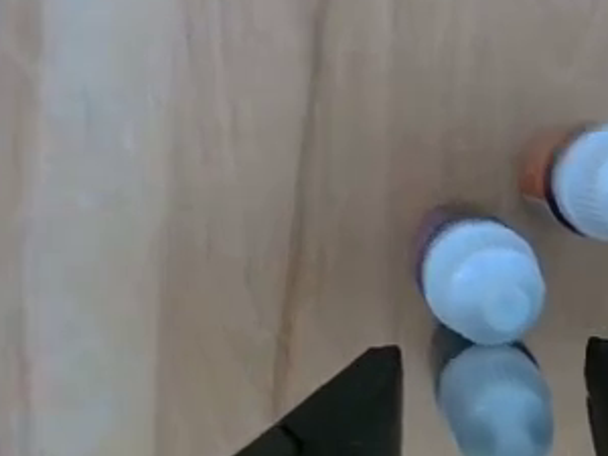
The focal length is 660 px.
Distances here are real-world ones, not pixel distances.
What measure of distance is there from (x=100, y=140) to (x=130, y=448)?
6.2cm

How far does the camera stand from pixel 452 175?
0.410 feet

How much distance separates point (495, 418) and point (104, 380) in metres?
0.083

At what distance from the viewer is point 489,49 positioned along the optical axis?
12.1 cm

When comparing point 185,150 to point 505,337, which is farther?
point 185,150

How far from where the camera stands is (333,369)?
0.439ft

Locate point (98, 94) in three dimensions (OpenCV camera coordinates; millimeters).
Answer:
(-37, -25, 131)

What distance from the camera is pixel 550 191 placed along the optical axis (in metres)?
0.101

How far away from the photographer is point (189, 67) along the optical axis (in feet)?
0.419

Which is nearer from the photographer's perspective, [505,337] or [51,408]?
[505,337]

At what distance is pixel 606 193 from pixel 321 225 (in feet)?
0.194

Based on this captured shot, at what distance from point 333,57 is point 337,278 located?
42mm

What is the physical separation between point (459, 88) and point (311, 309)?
52mm

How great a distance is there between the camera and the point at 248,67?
4.98 inches

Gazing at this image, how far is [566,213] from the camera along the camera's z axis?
95 millimetres

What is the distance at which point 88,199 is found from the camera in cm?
13.4

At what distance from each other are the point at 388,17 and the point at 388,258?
0.150 feet

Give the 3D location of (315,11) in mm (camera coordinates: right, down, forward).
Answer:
(3, -40, 123)

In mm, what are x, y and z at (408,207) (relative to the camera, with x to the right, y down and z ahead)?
(21, -4, 127)

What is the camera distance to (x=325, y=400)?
0.083 meters
